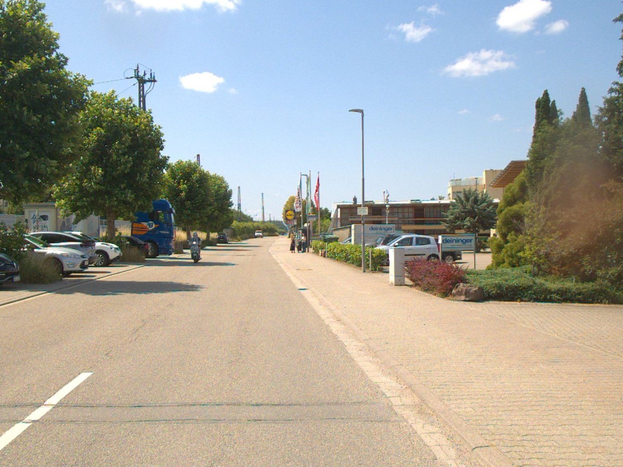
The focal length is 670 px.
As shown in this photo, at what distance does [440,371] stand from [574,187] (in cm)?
1290

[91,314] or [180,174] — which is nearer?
[91,314]

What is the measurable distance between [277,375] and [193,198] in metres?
65.0

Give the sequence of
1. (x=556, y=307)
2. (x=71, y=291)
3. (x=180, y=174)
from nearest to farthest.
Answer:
(x=556, y=307)
(x=71, y=291)
(x=180, y=174)

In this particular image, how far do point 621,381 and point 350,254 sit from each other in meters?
27.6

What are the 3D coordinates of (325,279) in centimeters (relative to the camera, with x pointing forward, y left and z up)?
(2270, -47, -149)

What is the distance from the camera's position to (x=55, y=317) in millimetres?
12384

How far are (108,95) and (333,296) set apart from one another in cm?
2545

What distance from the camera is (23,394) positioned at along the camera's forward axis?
250 inches

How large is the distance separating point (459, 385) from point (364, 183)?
21.7 meters

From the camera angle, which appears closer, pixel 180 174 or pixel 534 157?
pixel 534 157

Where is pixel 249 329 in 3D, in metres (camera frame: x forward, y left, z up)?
(10.94, 1.01, -1.50)

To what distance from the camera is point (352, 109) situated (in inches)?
1094

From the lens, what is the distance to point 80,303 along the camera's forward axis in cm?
1504

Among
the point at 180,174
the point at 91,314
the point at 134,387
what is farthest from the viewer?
the point at 180,174

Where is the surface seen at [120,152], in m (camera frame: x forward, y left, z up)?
(34.78, 9.93, 3.99)

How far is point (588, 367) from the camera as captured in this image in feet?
25.5

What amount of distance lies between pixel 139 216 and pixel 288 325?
3358 centimetres

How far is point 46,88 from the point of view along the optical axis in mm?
19102

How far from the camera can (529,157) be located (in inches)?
761

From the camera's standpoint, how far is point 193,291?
18.3 m

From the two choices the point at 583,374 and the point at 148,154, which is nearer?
the point at 583,374

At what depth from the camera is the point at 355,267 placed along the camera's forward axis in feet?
102
